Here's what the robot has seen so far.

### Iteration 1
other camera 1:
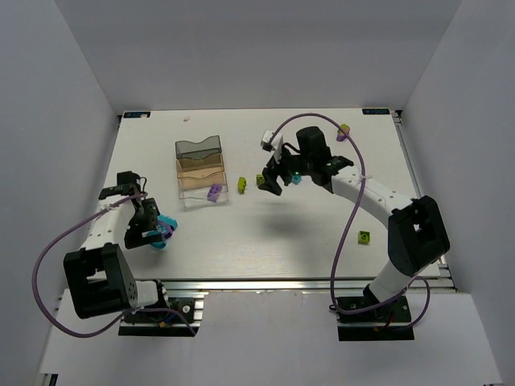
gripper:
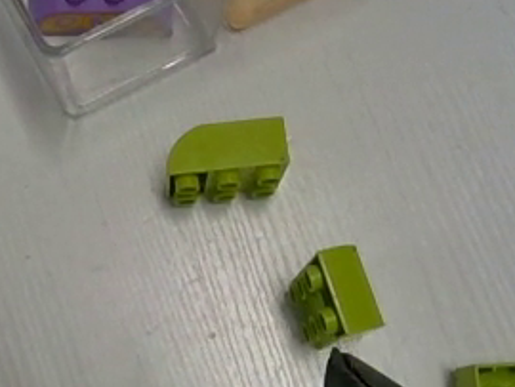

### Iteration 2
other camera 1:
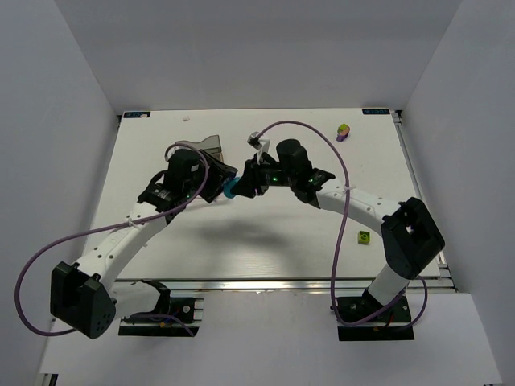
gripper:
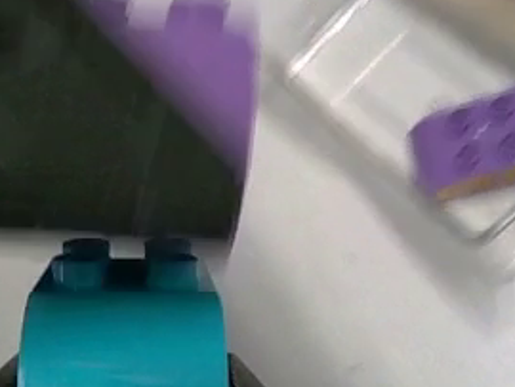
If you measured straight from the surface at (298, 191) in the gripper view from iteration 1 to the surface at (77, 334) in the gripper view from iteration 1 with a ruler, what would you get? 11.0 cm
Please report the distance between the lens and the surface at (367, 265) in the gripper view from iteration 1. 31.6 cm
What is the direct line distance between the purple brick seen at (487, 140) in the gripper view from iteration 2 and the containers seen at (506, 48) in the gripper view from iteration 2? 5.5 cm
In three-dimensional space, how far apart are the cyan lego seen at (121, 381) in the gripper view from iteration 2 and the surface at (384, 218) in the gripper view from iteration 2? 24.2 cm
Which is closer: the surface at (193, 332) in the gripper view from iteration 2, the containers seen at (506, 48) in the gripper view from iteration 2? the surface at (193, 332) in the gripper view from iteration 2
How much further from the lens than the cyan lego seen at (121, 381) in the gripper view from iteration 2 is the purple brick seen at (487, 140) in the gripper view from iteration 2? 20.1 cm
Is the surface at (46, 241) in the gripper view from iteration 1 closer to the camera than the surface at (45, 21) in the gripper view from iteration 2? nope
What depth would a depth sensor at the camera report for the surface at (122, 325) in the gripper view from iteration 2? 11.1 cm
